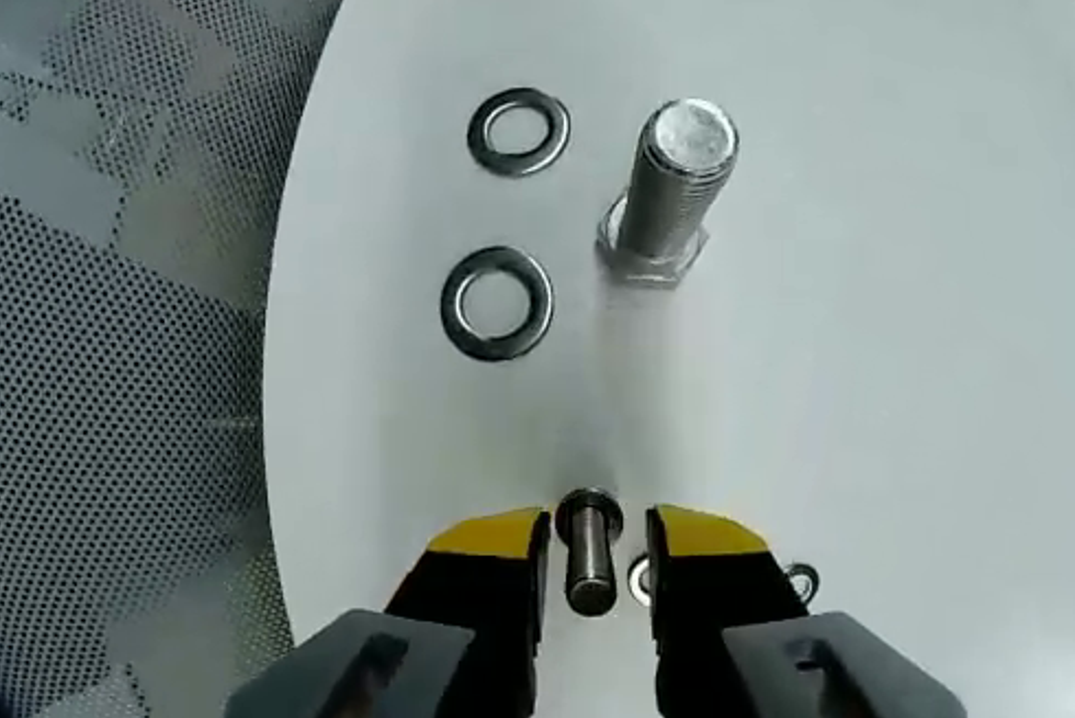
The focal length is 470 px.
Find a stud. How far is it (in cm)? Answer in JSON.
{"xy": [672, 192], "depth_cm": 8.8}
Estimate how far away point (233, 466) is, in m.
0.147
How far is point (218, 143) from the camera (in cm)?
14.5
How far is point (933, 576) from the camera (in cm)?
12.1
